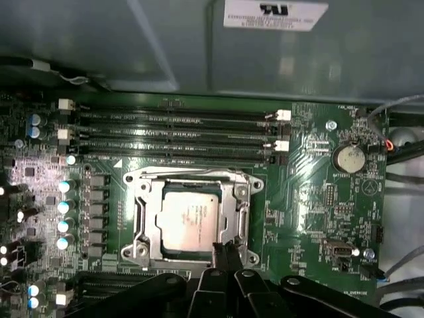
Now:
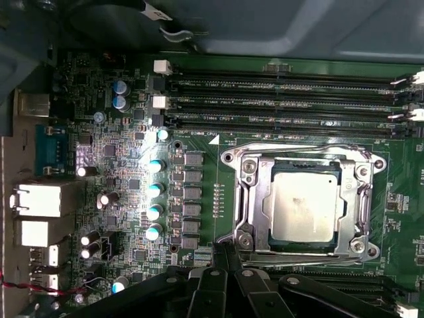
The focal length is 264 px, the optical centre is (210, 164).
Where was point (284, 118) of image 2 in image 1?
[176, 146]
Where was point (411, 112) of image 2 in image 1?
[275, 143]
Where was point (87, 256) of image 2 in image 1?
[5, 262]
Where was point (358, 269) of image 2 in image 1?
hidden
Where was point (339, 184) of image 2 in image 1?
[220, 202]
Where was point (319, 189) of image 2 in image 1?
[203, 206]
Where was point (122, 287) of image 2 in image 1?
[38, 290]
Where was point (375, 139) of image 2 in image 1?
[254, 163]
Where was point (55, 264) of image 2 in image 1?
out of view
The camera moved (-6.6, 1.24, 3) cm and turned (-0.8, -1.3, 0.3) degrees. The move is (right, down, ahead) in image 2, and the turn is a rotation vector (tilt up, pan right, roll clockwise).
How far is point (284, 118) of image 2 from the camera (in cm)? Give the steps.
Match in image 1: (176, 146)
Lens distortion: small
Without the rotation = (176, 146) rotated by (0.8, 1.3, -0.3) degrees = (182, 143)
Disparity in x = 182 - 284 = -102 px
Pixels from centre = 182 - 210 = -28 px
Depth = (focal length · move right - pixels from centre · move ahead) / disparity = (264 · (-6.6) - (-28) · 3) / (-102) = (-1742.4 - (-84)) / (-102) = -1658.4 / (-102) = 16.3 cm
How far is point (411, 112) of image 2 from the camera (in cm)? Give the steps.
Match in image 1: (275, 143)
Lens distortion: small
Without the rotation = (275, 143) rotated by (0.8, 1.3, -0.3) degrees = (281, 139)
Disparity in x = 281 - 411 = -130 px
Pixels from centre = 281 - 210 = 71 px
Depth = (focal length · move right - pixels from centre · move ahead) / disparity = (264 · (-6.6) - 71 · 3) / (-130) = (-1742.4 - 213) / (-130) = -1955.4 / (-130) = 15.0 cm
